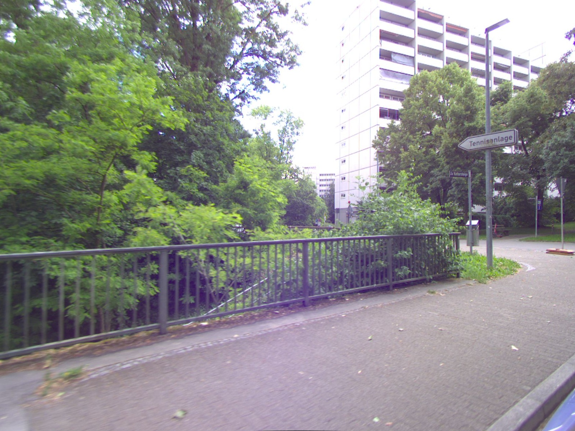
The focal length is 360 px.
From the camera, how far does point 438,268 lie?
7432 mm

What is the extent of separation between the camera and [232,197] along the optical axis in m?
14.3

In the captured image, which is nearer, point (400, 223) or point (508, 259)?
point (400, 223)

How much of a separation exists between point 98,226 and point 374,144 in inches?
1368

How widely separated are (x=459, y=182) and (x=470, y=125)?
4631 millimetres

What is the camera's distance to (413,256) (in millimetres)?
6936

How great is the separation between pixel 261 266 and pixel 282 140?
96.5 ft

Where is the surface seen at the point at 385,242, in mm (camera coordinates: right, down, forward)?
(1865, 490, 6724)

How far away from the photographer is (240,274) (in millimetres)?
13273

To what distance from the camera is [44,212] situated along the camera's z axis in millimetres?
11702

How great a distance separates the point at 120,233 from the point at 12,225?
2852mm

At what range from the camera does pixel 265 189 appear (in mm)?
15366

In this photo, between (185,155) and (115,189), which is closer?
(115,189)

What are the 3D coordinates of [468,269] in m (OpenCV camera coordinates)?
(4.18, 1.21, 8.12)

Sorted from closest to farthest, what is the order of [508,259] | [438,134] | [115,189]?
[508,259] → [115,189] → [438,134]

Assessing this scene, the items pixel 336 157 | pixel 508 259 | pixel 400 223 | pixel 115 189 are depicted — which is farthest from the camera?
pixel 336 157

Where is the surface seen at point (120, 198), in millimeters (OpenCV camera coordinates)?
(-5215, -529, 11372)

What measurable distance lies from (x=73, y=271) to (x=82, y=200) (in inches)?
90.9

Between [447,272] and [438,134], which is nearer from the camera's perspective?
[447,272]

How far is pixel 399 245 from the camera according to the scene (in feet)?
22.0

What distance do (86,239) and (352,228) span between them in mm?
8027

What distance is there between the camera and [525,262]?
388 inches

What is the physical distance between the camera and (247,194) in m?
13.4
